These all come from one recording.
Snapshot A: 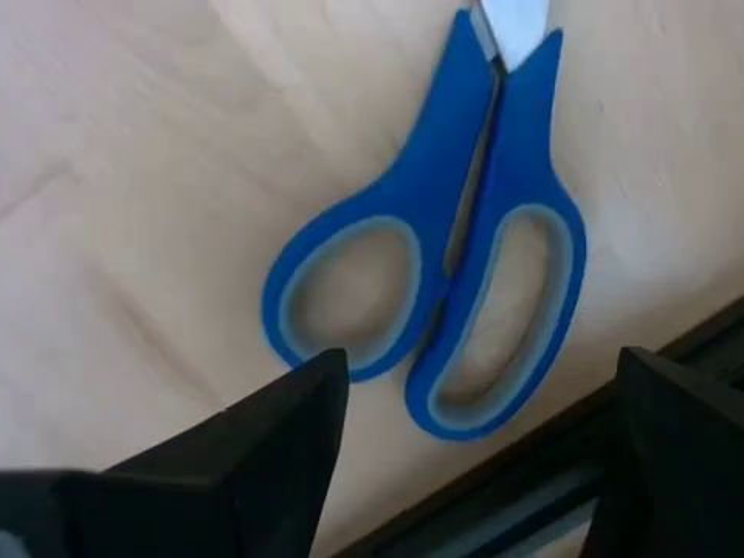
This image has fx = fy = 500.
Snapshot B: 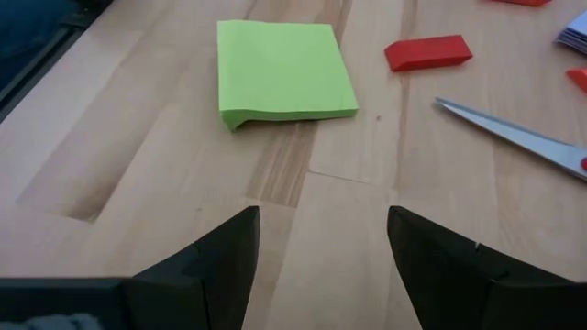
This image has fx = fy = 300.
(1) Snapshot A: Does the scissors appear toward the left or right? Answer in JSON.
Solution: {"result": "right"}
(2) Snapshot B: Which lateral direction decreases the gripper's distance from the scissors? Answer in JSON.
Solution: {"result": "right"}
